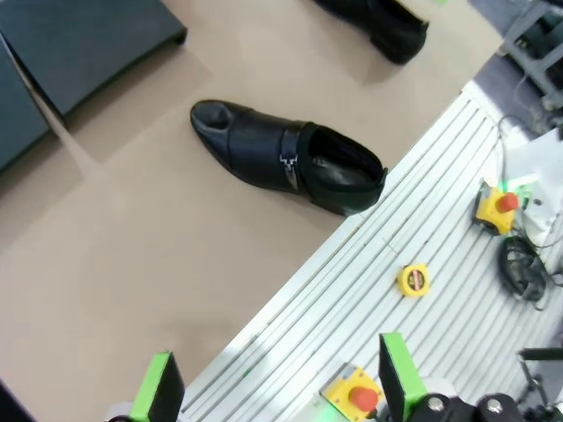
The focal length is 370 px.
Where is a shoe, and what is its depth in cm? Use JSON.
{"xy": [305, 159], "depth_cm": 42.5}
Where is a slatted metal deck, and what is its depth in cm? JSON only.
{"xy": [465, 331], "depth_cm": 67.7}
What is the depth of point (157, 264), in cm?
45.4
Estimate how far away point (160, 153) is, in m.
0.48
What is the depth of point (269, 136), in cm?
44.1
